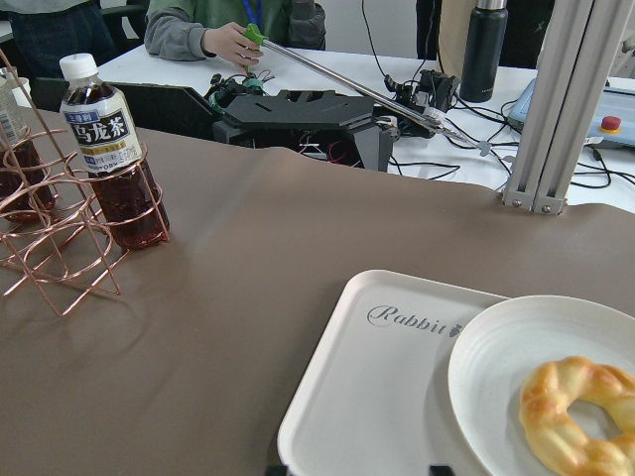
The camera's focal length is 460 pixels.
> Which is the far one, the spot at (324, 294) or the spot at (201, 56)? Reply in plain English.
That's the spot at (201, 56).
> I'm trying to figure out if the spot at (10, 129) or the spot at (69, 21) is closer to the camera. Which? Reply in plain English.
It's the spot at (10, 129).
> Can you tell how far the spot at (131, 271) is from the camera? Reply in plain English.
The spot at (131, 271) sits about 20 inches away.
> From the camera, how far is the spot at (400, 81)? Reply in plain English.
Somewhere near 44 inches.
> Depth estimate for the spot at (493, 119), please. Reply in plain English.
About 37 inches.
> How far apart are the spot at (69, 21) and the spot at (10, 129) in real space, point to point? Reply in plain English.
Looks like 53 inches.
